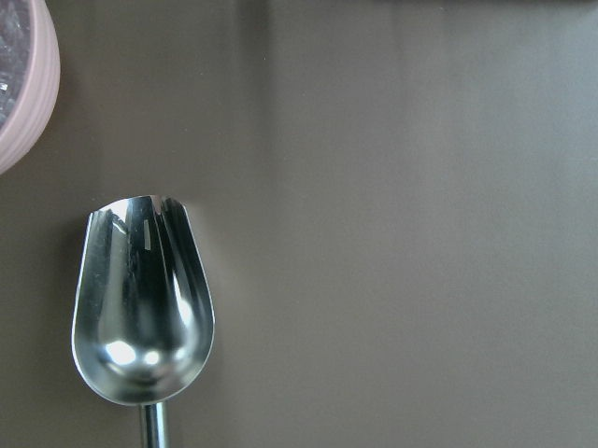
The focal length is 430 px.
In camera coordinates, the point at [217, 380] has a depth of 334 mm.
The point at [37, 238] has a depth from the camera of 328 mm.
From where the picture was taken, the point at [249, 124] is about 336 mm away.
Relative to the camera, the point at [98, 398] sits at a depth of 330 mm.
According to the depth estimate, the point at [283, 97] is 337 mm from the camera.
